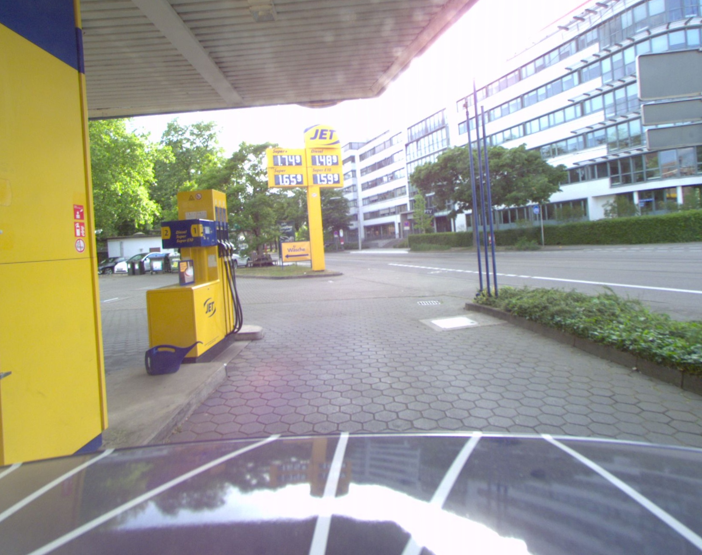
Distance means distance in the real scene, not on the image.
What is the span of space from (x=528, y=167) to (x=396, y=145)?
40.2 meters

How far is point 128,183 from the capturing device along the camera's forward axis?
3607 centimetres

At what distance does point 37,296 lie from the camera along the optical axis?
7.57 feet

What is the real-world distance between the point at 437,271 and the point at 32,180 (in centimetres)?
1869

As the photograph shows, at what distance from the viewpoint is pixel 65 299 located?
2547mm

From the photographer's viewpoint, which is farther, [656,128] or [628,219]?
[628,219]

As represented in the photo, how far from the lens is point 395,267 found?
2411cm

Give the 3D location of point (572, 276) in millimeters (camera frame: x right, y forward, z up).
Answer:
(8023, 14412, 98)

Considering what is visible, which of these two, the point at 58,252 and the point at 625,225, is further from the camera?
the point at 625,225

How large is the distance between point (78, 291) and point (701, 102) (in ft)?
28.6

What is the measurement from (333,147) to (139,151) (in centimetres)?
2316

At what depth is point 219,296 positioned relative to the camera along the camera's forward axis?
5.67 meters

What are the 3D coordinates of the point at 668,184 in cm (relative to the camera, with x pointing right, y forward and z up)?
(2544, 3117, 747)

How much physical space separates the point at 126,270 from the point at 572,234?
33464 millimetres

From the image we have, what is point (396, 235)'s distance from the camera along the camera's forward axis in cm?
7074

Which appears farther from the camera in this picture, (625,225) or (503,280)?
(625,225)

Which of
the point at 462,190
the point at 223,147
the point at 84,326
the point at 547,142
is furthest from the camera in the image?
the point at 223,147

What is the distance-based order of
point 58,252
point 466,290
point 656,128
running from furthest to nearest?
point 466,290 → point 656,128 → point 58,252

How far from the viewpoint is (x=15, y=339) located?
2.17m

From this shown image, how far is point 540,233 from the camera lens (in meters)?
33.1

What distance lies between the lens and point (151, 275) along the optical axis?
26.7 meters

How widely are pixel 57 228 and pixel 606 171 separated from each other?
43.0 metres

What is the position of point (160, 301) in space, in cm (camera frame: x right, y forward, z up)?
(-241, 498, -29)
